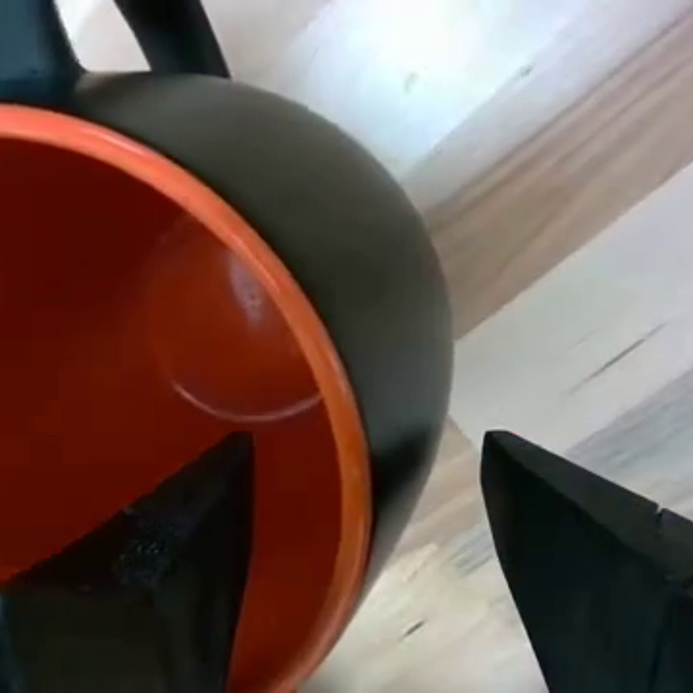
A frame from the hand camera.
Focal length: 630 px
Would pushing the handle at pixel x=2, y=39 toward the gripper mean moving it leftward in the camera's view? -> no
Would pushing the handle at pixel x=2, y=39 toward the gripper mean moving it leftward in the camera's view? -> no
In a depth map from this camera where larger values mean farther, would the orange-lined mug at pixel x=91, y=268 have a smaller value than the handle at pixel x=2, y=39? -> no
